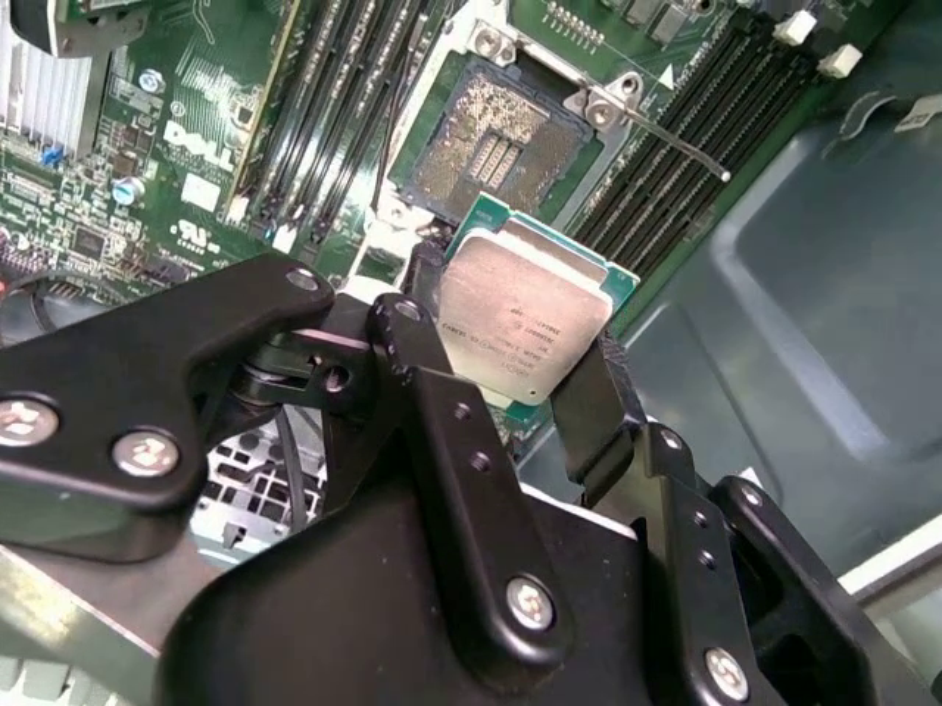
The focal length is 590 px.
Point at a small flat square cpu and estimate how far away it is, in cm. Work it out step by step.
Position in the image: (523, 325)
Edge pixels: (442, 271), (584, 351)
Size in the image = √((584 − 442)² + (351 − 271)²) = 163 px
True size ≈ 4.3 cm
Distance = focal length × true size / size in the image = 590 × 4.3 / 163 = 15.6 cm
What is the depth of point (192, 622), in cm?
5.3
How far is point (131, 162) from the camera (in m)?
0.219
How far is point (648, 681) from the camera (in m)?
0.070
